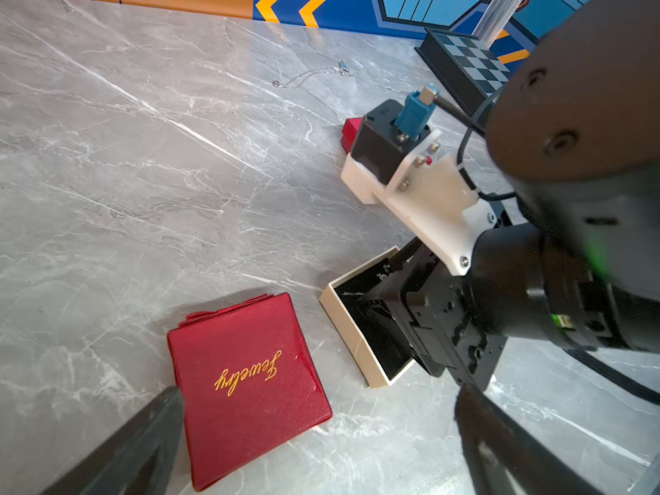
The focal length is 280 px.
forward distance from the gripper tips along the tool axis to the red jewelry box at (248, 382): 5.9 cm.
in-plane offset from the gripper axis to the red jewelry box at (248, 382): Left 4.7 cm, down 6.7 cm.
